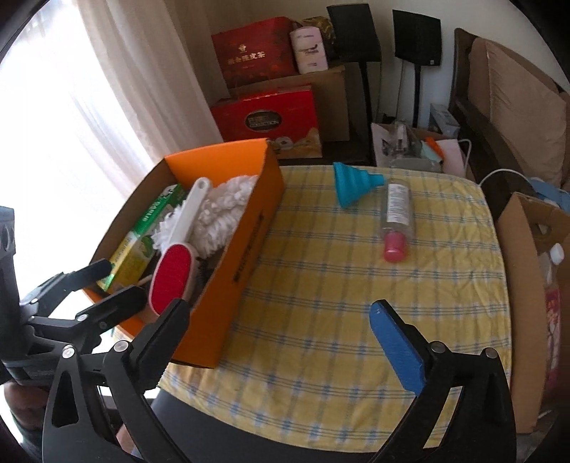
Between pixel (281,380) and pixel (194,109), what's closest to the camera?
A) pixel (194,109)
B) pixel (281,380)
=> B
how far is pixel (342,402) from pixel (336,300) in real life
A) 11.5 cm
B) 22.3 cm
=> A
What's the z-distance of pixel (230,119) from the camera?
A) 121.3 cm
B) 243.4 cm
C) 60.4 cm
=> C
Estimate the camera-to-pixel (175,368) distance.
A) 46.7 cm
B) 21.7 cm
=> B
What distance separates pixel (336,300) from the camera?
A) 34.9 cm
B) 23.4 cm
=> B
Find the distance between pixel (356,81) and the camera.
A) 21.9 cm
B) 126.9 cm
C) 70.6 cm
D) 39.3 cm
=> C
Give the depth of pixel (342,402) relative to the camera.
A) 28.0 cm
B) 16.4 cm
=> B
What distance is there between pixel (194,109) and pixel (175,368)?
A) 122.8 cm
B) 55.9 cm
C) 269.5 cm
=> B
